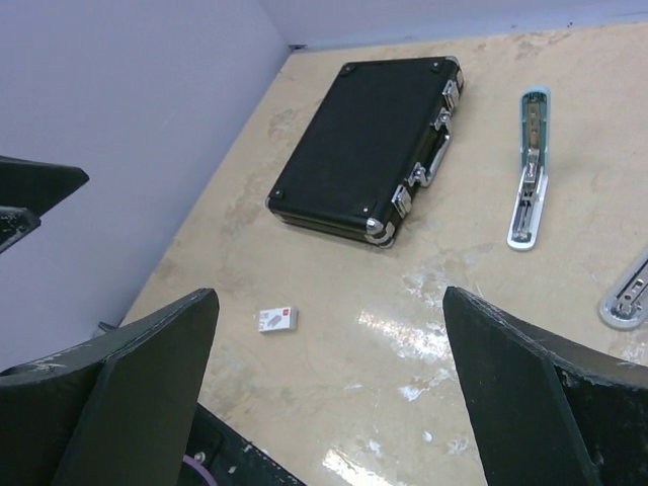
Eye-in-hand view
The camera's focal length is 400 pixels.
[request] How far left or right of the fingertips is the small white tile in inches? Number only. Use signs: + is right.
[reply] -2.9
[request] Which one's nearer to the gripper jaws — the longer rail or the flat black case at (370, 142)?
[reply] longer rail
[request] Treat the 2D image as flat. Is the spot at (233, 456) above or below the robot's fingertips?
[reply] below
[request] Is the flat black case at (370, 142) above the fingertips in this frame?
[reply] yes
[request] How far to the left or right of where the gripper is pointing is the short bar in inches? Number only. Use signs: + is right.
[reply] +8.9
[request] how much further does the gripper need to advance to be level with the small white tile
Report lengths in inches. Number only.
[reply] 7.6
